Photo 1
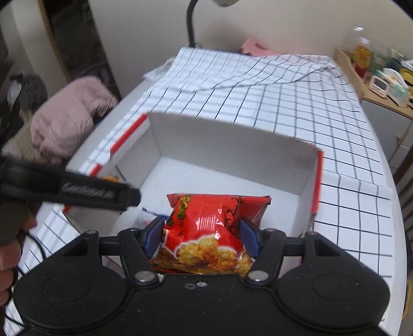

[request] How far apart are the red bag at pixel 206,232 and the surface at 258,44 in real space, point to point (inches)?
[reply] 35.2 in
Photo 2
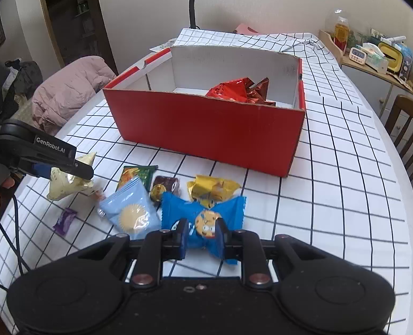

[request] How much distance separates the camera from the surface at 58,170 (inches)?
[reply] It's roughly 8.3 in from the lens.
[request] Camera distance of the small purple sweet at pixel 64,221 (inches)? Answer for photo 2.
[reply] It's roughly 9.0 in from the lens.
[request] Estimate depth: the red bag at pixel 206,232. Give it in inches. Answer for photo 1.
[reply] Somewhere near 4.7 in.
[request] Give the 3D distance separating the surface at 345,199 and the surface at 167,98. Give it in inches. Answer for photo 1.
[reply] Looks like 20.3 in.
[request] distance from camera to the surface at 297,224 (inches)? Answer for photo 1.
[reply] Somewhere near 9.1 in.
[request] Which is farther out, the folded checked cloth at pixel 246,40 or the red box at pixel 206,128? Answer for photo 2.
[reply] The folded checked cloth is farther.
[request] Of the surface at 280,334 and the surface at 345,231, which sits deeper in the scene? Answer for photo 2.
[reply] That's the surface at 345,231.
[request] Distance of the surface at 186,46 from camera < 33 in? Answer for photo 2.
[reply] yes
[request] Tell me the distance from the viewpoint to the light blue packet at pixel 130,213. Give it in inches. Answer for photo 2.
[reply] Depth: 8.1 in.
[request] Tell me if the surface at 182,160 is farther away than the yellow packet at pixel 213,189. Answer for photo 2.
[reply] yes
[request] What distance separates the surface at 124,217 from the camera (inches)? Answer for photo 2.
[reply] 8.0 in or so.
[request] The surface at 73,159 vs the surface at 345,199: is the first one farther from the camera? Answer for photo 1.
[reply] yes
